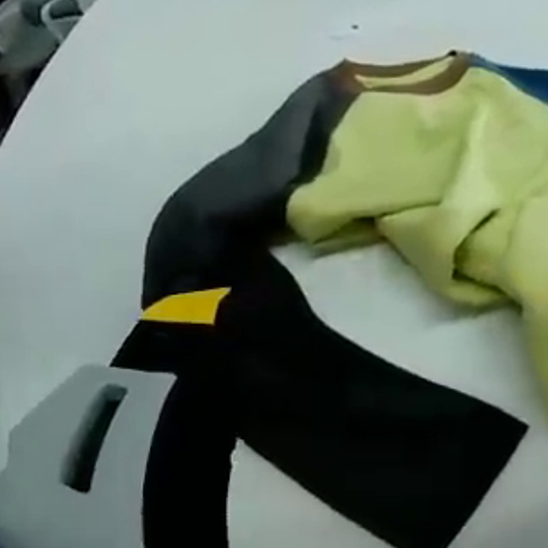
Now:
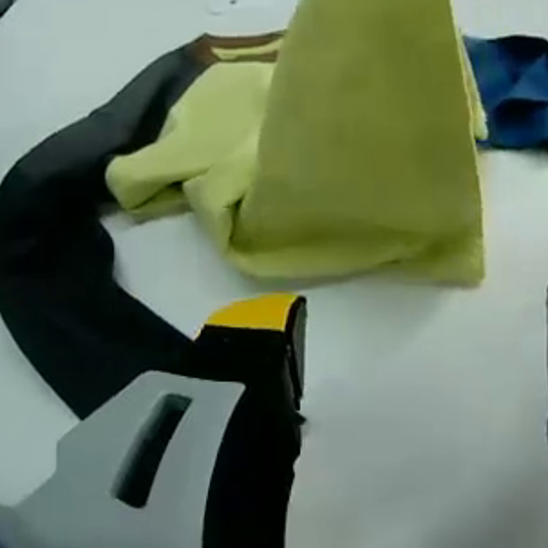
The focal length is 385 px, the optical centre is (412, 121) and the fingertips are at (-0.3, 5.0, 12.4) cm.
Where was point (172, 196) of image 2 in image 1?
[358, 229]
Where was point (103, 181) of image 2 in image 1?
[284, 215]
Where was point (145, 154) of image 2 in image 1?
[324, 186]
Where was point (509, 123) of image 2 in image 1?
out of view
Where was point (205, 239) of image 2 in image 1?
[407, 272]
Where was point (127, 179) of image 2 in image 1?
[314, 214]
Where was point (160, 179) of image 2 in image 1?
[349, 214]
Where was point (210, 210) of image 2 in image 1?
[439, 248]
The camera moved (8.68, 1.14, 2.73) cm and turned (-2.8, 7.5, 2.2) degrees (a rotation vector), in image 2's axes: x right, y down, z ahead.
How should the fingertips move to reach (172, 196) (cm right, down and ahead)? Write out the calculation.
Same point in image 1: (358, 229)
Lens distortion: too large to triangulate
Estimated depth ≈ 19.7 cm
Right of the camera ≈ -14.5 cm
Down from the camera ≈ 4.5 cm
Offset = (right, down, depth) - fingertips = (-14.5, 4.5, 19.7) - (-0.3, 5.0, 12.4) = (-14.2, -0.5, 7.3) cm
Between the fingers? no
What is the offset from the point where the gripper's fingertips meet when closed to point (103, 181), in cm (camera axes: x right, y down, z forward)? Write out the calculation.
Same point in image 1: (284, 215)
Lens distortion: too large to triangulate
Estimated depth ≈ 17.6 cm
Right of the camera ≈ -18.8 cm
Down from the camera ≈ 3.7 cm
Offset = (right, down, depth) - fingertips = (-18.8, 3.7, 17.6) - (-0.3, 5.0, 12.4) = (-18.5, -1.3, 5.2) cm
Between the fingers? no
